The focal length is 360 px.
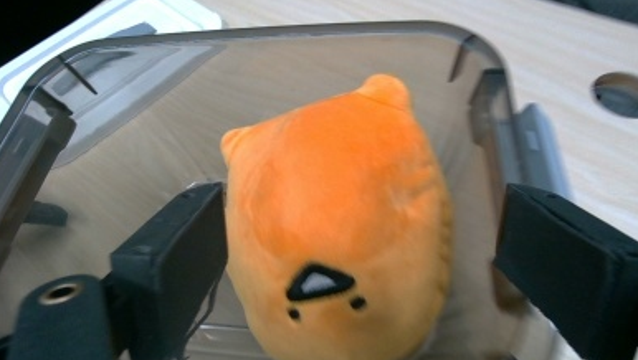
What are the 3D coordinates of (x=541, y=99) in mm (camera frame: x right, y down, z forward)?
(187, -67, 294)

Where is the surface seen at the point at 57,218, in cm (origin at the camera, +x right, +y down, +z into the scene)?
(-21.7, 3.2, 30.3)

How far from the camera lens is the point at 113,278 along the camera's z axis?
66 millimetres

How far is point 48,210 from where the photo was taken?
30.4 centimetres

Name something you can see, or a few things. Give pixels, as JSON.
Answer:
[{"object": "orange plush toy", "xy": [339, 228]}]

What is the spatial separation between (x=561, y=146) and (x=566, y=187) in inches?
6.80

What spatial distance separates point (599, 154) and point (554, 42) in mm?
124

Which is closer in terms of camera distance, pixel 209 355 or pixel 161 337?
pixel 161 337

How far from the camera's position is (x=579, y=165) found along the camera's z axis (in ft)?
0.855

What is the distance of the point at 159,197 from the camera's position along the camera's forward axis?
0.981 feet

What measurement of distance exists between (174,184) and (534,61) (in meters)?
0.334

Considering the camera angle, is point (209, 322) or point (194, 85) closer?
point (209, 322)

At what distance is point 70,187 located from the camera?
318 millimetres

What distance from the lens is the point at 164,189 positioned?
0.992 feet

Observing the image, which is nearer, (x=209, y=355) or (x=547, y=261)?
(x=547, y=261)

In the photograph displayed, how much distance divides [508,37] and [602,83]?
3.54 inches

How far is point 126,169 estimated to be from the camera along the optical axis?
318 mm

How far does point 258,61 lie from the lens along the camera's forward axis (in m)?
0.361
